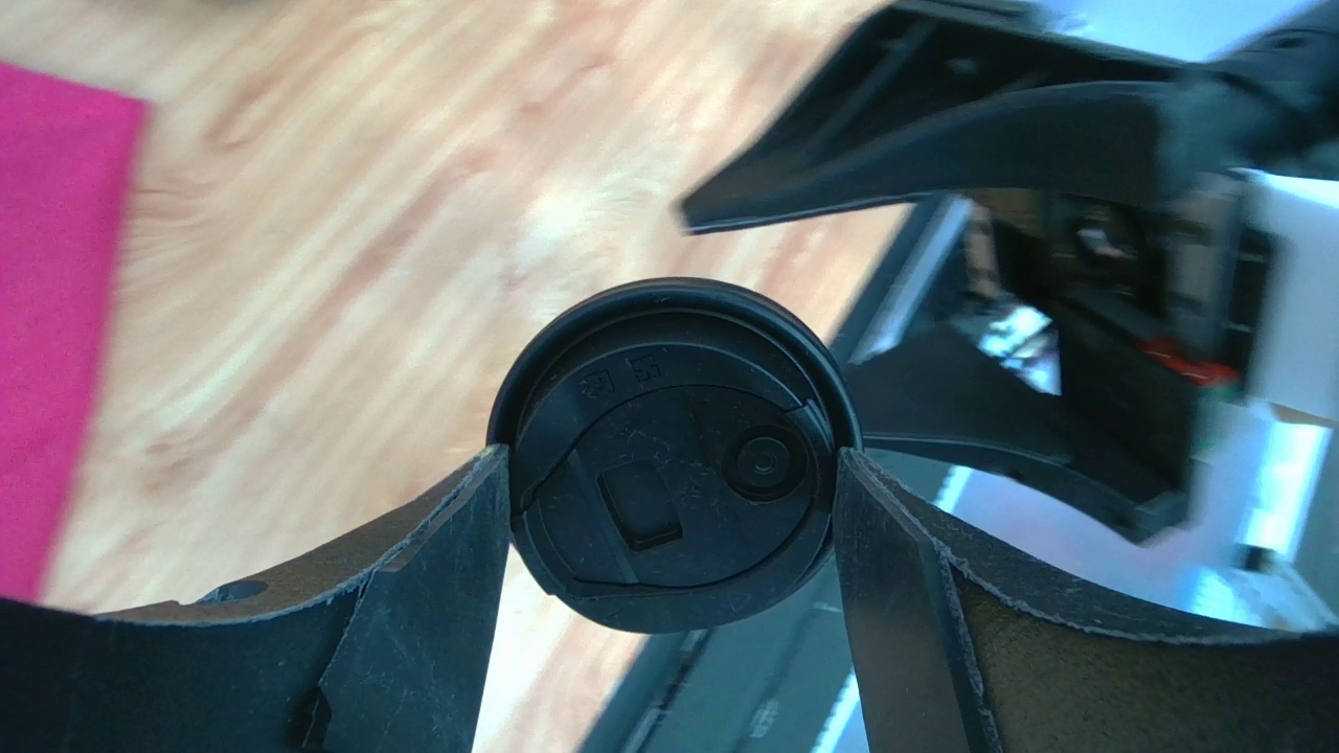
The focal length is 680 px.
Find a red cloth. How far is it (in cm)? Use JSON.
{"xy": [67, 123], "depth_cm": 30.9}
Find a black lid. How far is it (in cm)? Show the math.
Pixel: (676, 414)
Opposite edges: (636, 282), (720, 624)
Span in pixels = sqrt((720 - 636)^2 + (624 - 282)^2) = 352 px
True span: about 8.0 cm
Distance from the camera = focal length * true span / span in pixels = 680 * 8.0 / 352 = 15.5 cm
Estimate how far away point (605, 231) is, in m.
0.438
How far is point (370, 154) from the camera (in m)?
0.381
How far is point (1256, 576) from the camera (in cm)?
70.3
